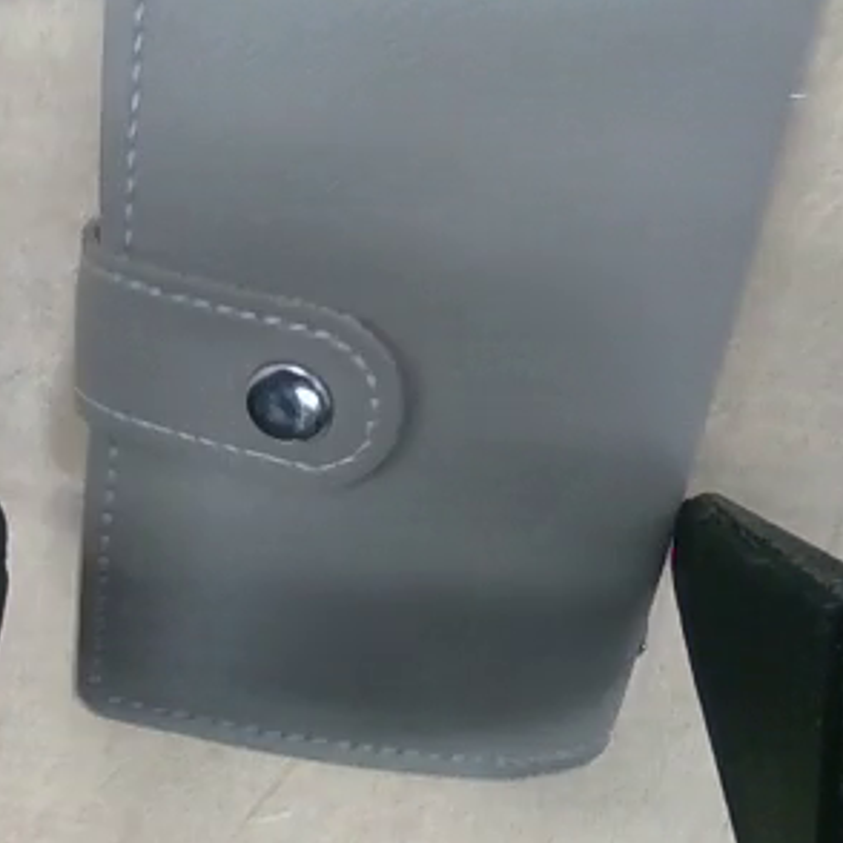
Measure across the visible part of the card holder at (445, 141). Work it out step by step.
True size ~ 7.4 cm
Edges: (82, 275), (716, 375)
Size in the image = sqrt((716 - 82)**2 + (375 - 275)**2) = 642 px
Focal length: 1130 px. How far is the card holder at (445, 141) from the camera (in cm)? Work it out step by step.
Depth = focal length * true size / size in the image = 1130 * 7.4 / 642 = 13.0 cm
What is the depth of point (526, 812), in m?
0.186
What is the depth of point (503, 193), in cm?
12.2
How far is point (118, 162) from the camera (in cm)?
12.3
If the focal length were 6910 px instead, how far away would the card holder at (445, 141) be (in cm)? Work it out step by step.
Depth = focal length * true size / size in the image = 6910 * 7.4 / 642 = 79.6 cm
